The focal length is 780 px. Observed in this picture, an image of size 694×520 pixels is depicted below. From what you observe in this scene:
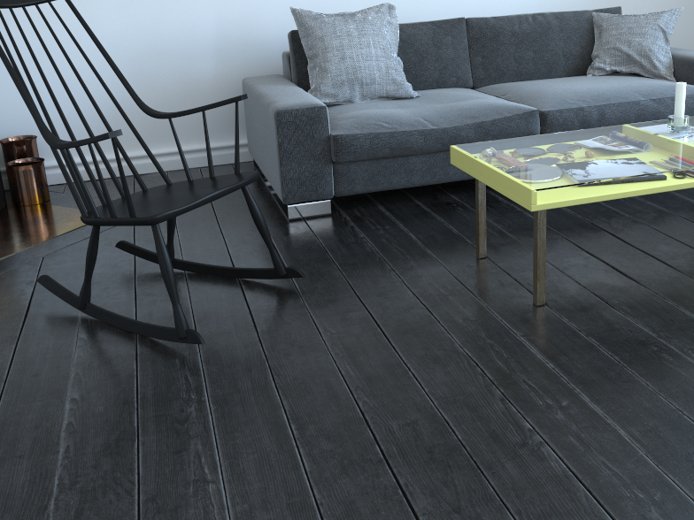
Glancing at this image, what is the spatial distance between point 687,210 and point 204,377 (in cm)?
207

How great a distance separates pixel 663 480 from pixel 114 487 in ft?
3.73

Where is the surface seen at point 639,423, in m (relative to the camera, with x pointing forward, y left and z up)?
(1.80, -0.66, -0.37)

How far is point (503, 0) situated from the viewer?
4.38m

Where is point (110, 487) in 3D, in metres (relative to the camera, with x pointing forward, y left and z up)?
(1.72, 0.50, -0.48)

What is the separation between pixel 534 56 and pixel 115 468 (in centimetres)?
315

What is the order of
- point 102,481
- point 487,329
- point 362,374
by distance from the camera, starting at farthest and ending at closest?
point 487,329 → point 362,374 → point 102,481

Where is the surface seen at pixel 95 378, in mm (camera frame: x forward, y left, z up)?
(2151, 677, -317)

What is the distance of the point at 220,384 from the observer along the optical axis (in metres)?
2.08

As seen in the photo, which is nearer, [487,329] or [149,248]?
[487,329]

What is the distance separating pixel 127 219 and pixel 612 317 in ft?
4.67

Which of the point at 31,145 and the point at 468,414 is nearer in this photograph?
the point at 468,414

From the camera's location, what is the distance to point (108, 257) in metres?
3.02

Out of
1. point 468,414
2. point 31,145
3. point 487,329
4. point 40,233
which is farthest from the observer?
point 31,145

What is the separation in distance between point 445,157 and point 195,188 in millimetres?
1286

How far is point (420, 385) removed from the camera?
6.66 feet

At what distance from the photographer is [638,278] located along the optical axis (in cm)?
253

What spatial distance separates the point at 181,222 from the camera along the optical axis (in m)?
3.37

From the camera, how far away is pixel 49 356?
2.29m

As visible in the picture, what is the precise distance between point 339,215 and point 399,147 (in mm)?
388

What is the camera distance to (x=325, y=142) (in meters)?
3.20

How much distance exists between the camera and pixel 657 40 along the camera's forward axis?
12.8ft

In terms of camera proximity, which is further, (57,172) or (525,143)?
(525,143)
